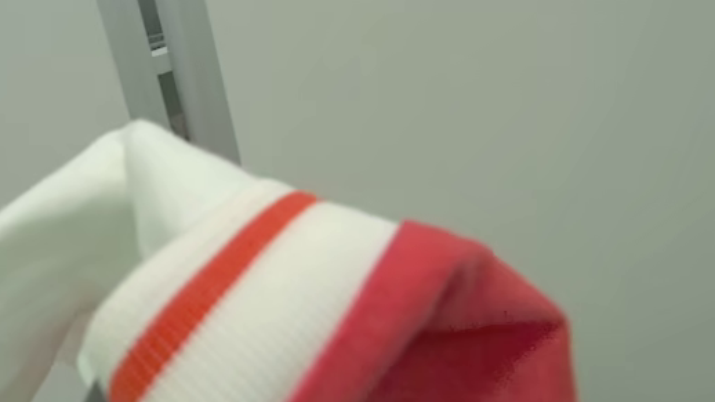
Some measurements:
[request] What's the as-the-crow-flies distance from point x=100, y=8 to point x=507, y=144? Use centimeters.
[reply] 37.8
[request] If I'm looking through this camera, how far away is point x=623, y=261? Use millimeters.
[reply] 765
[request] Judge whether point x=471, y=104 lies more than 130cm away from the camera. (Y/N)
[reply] N
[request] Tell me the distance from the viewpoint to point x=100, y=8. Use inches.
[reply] 16.6
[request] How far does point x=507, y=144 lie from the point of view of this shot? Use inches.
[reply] 25.4
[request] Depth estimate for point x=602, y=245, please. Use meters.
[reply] 0.742
